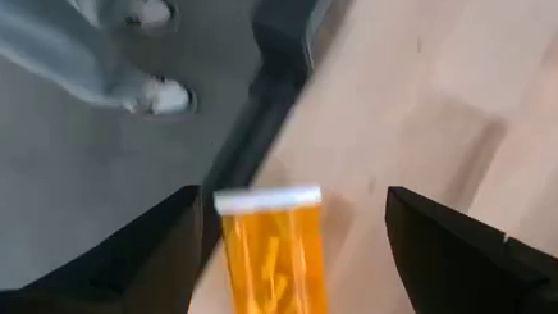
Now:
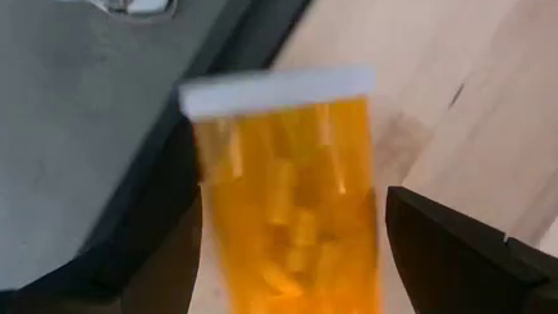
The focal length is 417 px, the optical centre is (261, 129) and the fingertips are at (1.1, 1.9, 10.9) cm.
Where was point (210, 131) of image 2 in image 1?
[230, 222]
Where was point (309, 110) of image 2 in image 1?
[284, 214]
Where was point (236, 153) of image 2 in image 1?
[244, 237]
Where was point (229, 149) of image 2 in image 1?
[240, 234]
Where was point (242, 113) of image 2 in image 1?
[248, 213]
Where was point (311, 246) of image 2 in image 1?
[281, 299]
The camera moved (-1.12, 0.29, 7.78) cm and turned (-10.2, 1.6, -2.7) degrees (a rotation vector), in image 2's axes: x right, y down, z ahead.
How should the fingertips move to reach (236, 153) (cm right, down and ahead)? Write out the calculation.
In image 1: (244, 237)
Lens distortion: small
Without the rotation = (244, 237) rotated by (10.2, -1.6, 2.7) degrees = (230, 159)
Shift in x = 230 - 236 = -6 px, too small to triangulate
Depth by eye ~ 10.9 cm
Right of the camera = (x - centre x) * depth / focal length = (236 - 261) * 10.9 / 417 = -0.7 cm
Down from the camera = (y - centre y) * depth / focal length = (153 - 129) * 10.9 / 417 = 0.6 cm
From the fingertips = (right, down, depth) - fingertips = (-0.7, 0.6, 10.9) - (1.1, 1.9, 10.9) = (-1.8, -1.3, 0.0) cm
Between the fingers? maybe
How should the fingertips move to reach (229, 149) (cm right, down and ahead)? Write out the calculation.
In image 1: (240, 234)
Lens distortion: small
Without the rotation = (240, 234) rotated by (10.2, -1.6, 2.7) degrees = (226, 156)
Shift in y = 156 - 149 = 7 px, too small to triangulate
Depth by eye ~ 10.9 cm
Right of the camera = (x - centre x) * depth / focal length = (229 - 261) * 10.9 / 417 = -0.8 cm
Down from the camera = (y - centre y) * depth / focal length = (149 - 129) * 10.9 / 417 = 0.5 cm
From the fingertips = (right, down, depth) - fingertips = (-0.8, 0.5, 10.9) - (1.1, 1.9, 10.9) = (-1.9, -1.4, 0.0) cm
Between the fingers? maybe
